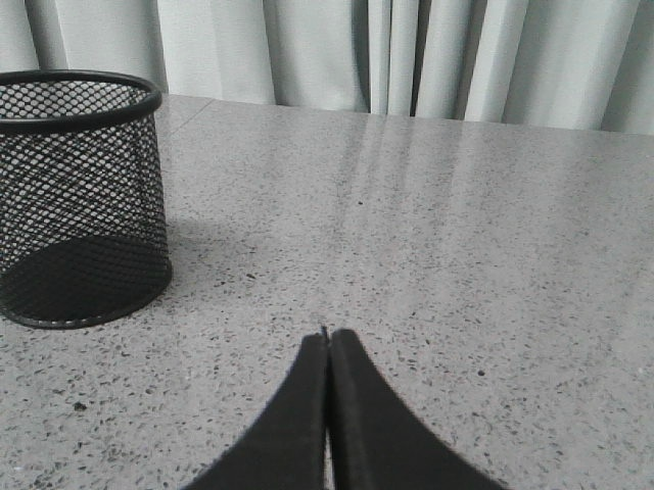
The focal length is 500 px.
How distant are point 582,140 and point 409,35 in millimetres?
217

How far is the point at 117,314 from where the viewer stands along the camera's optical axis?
0.757 ft

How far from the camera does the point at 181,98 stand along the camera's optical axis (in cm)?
56.5

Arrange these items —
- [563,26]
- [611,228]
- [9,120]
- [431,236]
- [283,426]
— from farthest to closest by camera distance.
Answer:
1. [563,26]
2. [611,228]
3. [431,236]
4. [9,120]
5. [283,426]

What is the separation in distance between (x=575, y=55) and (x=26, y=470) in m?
0.614

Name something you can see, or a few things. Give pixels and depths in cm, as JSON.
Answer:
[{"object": "bucket", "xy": [81, 195], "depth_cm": 19.9}]

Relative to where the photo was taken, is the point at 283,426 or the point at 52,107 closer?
the point at 283,426

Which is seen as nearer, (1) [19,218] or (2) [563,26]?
(1) [19,218]

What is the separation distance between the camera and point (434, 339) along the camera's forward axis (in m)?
0.233

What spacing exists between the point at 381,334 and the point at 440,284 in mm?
58

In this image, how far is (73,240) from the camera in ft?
0.674

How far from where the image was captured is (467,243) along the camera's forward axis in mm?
318

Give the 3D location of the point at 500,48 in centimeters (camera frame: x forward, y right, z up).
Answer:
(55.4, 18.6, 20.5)

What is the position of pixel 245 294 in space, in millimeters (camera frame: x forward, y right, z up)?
(254, -43, -31)

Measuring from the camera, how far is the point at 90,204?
0.665 ft

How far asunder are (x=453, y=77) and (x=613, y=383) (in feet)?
1.475

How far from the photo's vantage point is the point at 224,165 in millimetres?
405

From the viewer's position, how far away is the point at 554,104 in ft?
1.977
